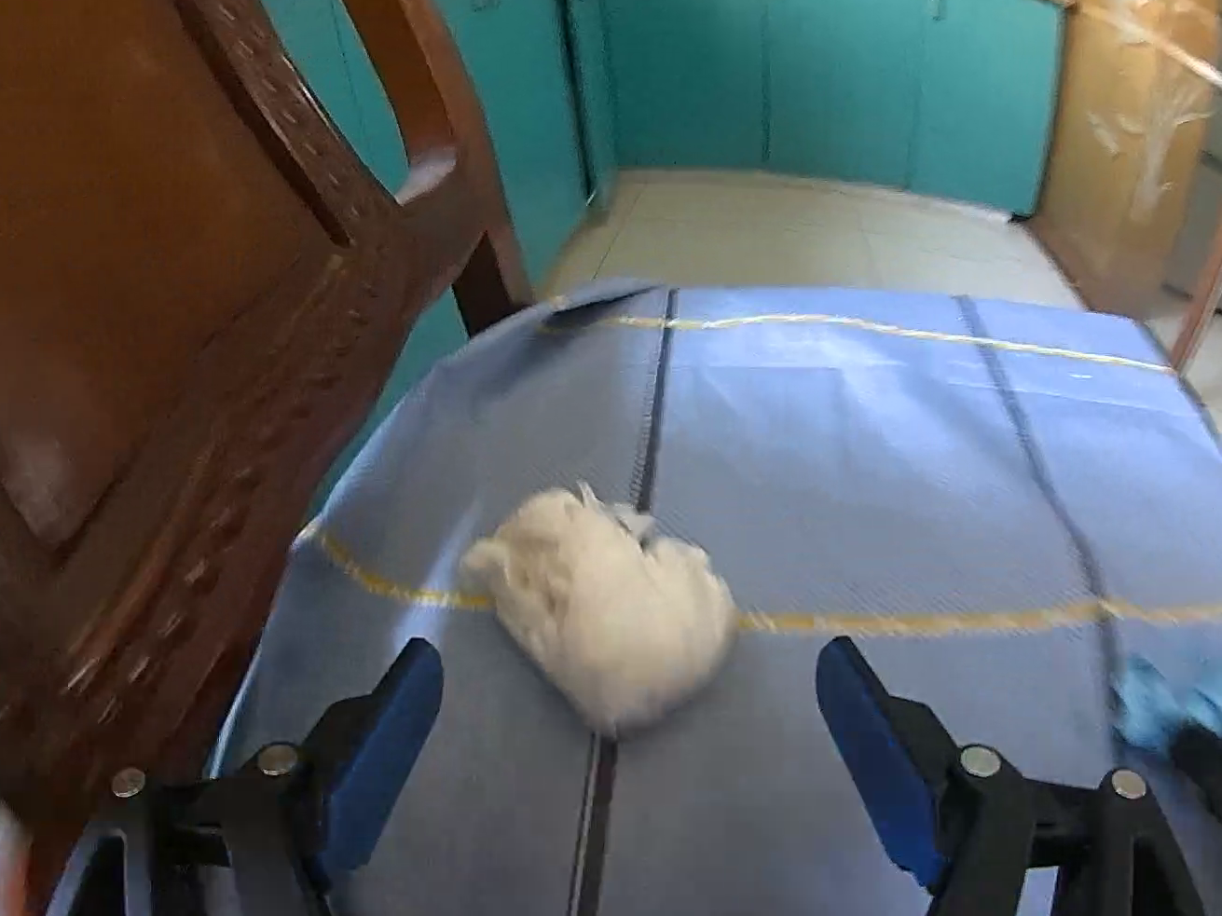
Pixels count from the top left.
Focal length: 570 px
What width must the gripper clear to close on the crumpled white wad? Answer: 6.4 centimeters
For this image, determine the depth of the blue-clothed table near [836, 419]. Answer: 21.2 centimeters
